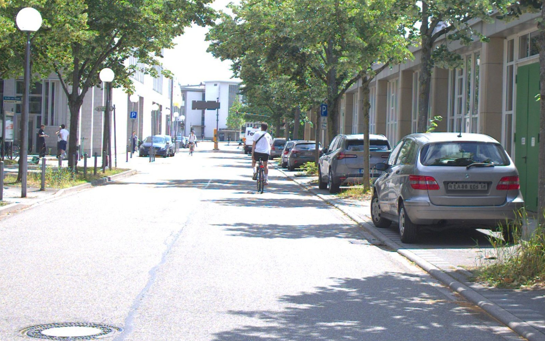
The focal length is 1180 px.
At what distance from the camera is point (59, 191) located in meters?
27.8

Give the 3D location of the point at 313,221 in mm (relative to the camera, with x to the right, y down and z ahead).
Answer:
(717, 900, 20853)

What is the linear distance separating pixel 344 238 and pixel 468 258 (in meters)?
3.36

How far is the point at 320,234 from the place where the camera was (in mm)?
18415

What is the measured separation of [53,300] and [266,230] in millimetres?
8407

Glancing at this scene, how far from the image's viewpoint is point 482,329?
9570mm

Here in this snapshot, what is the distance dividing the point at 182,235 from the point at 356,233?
123 inches

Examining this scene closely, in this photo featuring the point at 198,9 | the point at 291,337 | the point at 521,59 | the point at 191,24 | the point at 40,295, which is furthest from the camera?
the point at 191,24

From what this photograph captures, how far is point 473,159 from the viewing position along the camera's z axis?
17.0m

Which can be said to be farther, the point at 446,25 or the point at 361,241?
the point at 446,25

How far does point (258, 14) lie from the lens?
38668 mm

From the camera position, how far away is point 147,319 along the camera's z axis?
31.3ft

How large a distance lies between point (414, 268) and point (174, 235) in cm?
449

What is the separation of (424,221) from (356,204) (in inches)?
355

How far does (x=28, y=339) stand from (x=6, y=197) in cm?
1571

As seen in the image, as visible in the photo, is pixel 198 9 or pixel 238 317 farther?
pixel 198 9

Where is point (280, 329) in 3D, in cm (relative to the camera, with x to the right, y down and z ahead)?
(7, 123, 921)

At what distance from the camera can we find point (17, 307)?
392 inches

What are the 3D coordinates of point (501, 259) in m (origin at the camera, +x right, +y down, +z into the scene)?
(2.87, 1.11, 14.79)

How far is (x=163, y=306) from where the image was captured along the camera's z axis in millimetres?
10212

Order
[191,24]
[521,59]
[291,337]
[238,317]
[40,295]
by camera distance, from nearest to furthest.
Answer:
[291,337] → [238,317] → [40,295] → [521,59] → [191,24]

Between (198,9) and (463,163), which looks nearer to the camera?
(463,163)

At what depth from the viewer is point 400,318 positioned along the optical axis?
396 inches
